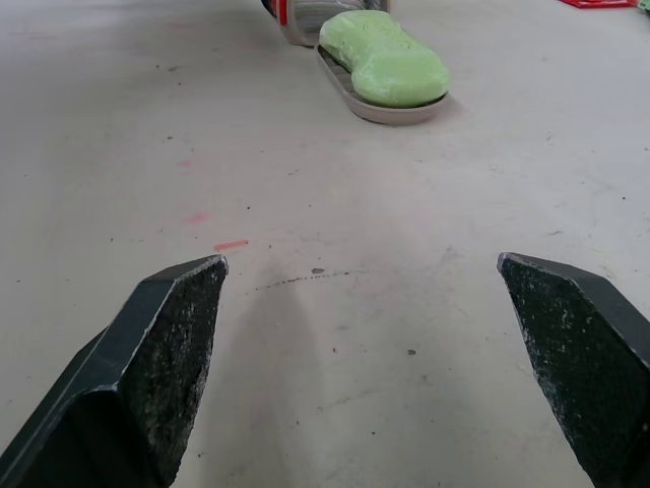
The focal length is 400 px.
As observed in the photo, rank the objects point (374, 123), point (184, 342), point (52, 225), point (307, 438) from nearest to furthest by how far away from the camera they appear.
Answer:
point (184, 342) < point (307, 438) < point (52, 225) < point (374, 123)

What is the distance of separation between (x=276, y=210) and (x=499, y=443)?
10.7 centimetres

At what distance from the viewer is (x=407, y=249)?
0.145m

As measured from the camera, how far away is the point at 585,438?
7.0 cm

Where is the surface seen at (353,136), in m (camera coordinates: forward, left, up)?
(0.203, -0.013, 0.055)

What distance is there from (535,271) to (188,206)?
0.406 feet

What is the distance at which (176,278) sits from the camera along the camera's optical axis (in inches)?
2.93

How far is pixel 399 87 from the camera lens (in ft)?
0.630

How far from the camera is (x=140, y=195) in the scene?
6.23 inches

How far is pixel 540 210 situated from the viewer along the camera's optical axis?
0.534 feet

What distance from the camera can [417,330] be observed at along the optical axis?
4.75 inches

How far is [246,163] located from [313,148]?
1.33 inches

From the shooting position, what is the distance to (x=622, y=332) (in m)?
0.062

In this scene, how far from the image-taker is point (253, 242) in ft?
0.470

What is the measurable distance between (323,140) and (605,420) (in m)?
0.163

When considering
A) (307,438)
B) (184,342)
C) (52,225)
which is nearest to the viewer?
(184,342)

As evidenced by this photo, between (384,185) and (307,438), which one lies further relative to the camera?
(384,185)

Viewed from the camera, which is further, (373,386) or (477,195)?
(477,195)

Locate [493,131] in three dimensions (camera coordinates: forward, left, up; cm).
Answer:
(21.0, -8.8, 5.9)

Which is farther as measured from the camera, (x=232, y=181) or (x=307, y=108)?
(x=307, y=108)

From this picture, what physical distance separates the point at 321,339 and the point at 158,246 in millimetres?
68

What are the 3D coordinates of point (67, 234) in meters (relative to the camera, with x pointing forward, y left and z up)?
(0.141, 0.094, 0.003)

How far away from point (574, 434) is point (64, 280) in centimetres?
14.4
